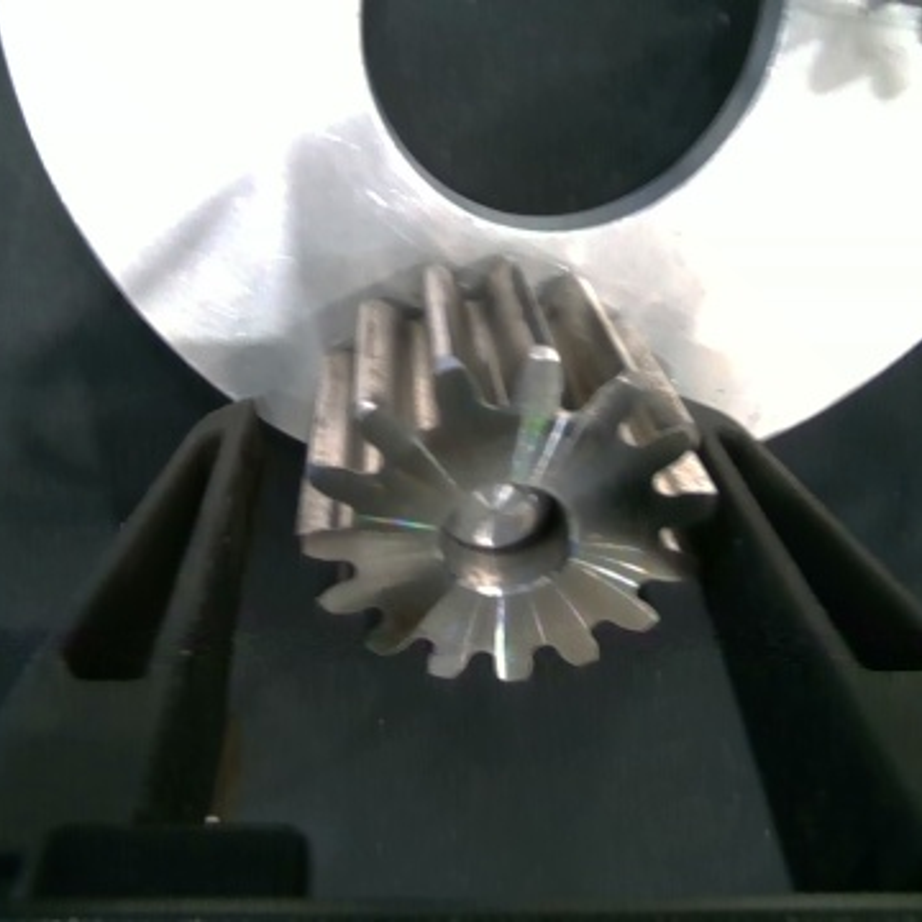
depth to the gear at (508, 482) (cm): 10
the gear at (508, 482) span across (cm): 5
